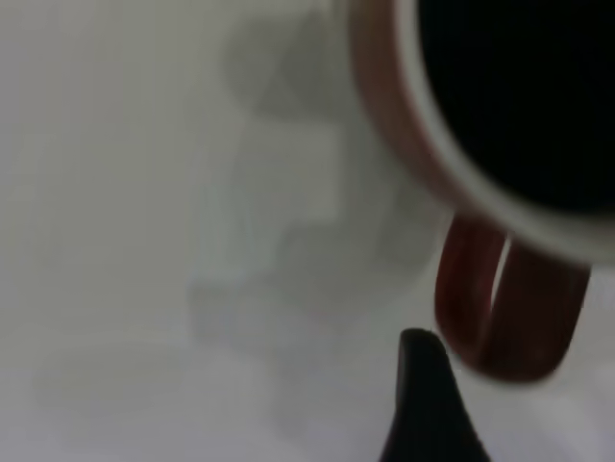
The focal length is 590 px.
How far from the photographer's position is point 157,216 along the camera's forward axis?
21.4 centimetres

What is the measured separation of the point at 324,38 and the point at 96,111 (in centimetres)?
8.3

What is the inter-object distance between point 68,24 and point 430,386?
0.172m

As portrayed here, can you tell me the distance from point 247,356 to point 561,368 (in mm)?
116

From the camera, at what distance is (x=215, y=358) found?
228 millimetres

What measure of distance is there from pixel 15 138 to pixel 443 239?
155mm

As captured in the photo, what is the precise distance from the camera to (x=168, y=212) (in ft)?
0.701

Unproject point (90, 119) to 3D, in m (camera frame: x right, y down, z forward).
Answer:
(-0.078, -0.041, 0.207)

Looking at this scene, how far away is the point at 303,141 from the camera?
7.99 inches

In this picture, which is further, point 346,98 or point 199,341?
point 199,341

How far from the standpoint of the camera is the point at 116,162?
0.210 m

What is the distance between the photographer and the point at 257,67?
0.198 meters

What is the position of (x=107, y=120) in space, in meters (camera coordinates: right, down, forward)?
(-0.072, -0.041, 0.207)

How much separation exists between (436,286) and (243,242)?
71mm

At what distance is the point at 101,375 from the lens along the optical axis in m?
0.233

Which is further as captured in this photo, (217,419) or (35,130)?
(217,419)

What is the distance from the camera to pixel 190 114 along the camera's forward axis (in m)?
0.204

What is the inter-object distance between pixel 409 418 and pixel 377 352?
13.1cm

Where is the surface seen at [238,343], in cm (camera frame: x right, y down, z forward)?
(-2.9, 4.0, 22.5)

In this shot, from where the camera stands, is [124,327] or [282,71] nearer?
[282,71]

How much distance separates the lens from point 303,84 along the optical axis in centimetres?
19.8
